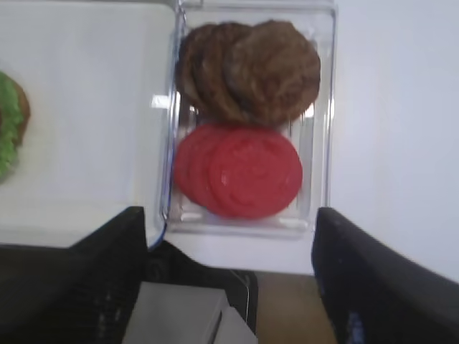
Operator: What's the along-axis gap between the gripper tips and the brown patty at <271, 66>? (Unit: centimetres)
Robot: 17.9 cm
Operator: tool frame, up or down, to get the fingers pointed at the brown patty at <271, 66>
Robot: up
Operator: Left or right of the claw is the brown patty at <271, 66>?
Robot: right
